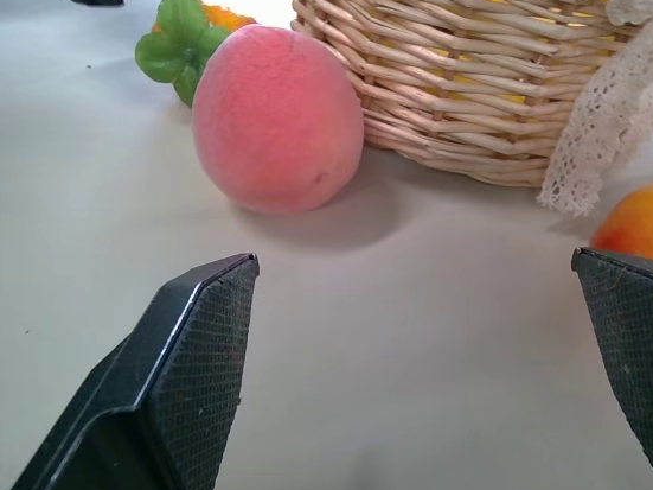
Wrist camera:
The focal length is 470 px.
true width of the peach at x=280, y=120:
6.5 cm.
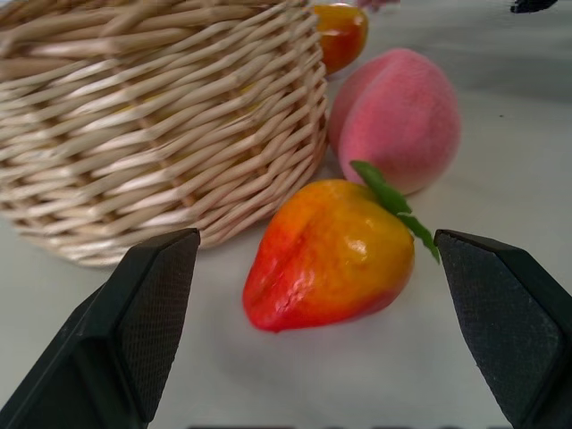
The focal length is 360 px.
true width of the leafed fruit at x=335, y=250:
6.4 cm.
